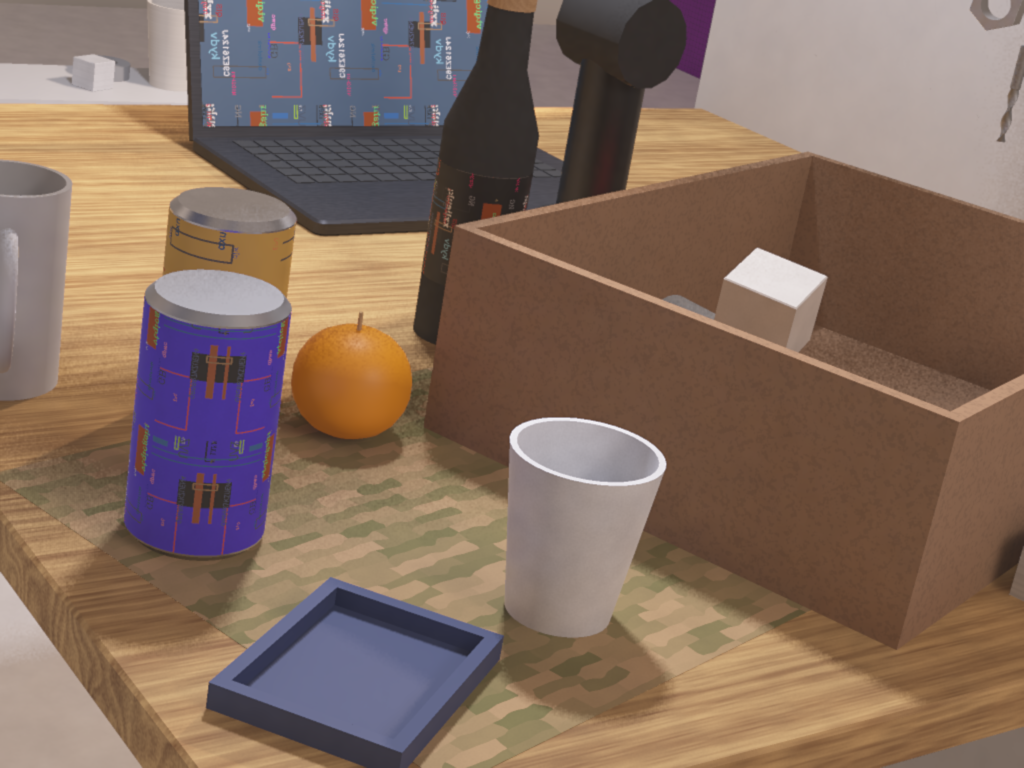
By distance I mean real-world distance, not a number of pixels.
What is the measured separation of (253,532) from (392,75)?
79.7 cm

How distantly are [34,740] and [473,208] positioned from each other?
1067 mm

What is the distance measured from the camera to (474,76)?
1.097m

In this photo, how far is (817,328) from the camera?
1.290 m

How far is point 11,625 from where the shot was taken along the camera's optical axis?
6.977 feet

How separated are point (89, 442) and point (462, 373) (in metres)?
0.204

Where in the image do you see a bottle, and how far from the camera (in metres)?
(482, 149), 1.093 metres

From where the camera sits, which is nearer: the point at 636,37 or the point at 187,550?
the point at 187,550

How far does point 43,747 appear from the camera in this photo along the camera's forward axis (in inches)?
75.30

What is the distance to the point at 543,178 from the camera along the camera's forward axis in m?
1.519

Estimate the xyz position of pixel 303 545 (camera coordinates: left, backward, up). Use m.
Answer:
(0.100, -0.862, -0.077)

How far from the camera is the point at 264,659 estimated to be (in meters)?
0.747

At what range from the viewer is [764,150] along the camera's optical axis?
5.922 feet

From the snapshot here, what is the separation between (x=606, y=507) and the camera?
787 millimetres

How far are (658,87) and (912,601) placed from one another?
16.183 ft

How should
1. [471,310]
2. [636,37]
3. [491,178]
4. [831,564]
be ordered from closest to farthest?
[831,564] < [471,310] < [491,178] < [636,37]

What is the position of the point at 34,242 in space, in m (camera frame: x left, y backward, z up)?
(0.248, -0.934, 0.073)

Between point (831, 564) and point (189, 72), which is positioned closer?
point (831, 564)
